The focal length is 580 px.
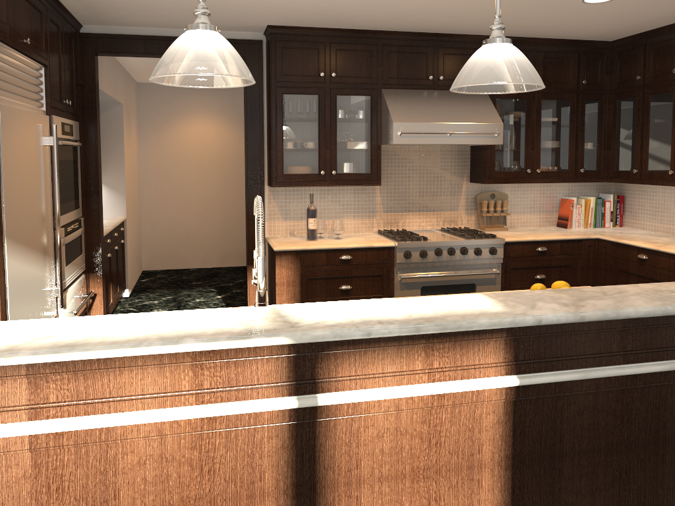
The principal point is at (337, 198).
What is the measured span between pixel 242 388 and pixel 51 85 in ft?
9.07

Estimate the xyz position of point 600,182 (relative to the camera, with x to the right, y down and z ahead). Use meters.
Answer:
(2.53, -0.15, 5.59)

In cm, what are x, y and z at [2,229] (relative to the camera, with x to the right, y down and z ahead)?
(-155, 15, 270)

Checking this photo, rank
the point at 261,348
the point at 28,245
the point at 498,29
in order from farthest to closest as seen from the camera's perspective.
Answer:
the point at 28,245
the point at 498,29
the point at 261,348

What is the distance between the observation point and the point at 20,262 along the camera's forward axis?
9.61 feet

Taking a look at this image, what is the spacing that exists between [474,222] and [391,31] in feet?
6.14

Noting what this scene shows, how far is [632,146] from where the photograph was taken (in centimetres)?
495

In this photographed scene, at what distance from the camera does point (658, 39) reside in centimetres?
465

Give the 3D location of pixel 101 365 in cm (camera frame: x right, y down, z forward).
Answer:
(-61, 44, 151)

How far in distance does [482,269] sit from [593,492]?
2.85 m

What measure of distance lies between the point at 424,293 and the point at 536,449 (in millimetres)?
2785

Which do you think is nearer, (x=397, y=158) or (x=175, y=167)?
(x=397, y=158)

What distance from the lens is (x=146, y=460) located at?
156 cm

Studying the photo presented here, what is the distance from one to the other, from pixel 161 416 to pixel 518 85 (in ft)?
5.22

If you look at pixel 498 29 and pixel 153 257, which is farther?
pixel 153 257

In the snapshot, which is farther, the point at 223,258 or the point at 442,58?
the point at 223,258

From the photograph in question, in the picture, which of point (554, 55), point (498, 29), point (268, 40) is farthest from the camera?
point (554, 55)

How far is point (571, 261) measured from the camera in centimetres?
489

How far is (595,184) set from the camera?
5580 millimetres

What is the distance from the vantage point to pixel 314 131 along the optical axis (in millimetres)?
4642

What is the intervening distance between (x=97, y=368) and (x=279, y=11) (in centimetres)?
311

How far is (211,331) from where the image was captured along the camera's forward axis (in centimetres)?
162

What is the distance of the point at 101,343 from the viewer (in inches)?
59.9
